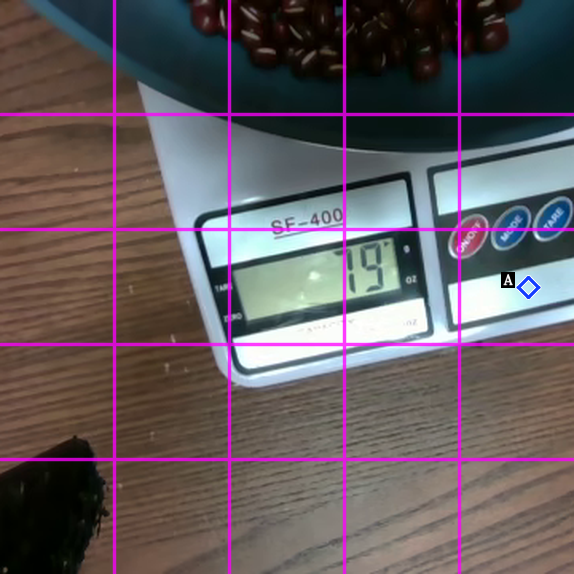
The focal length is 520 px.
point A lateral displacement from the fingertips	6 cm to the right.
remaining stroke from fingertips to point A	9 cm.
